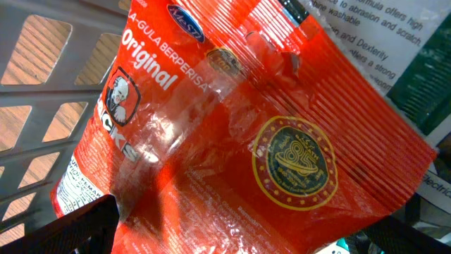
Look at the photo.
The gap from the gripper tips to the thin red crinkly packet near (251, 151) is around 3.9 centimetres.
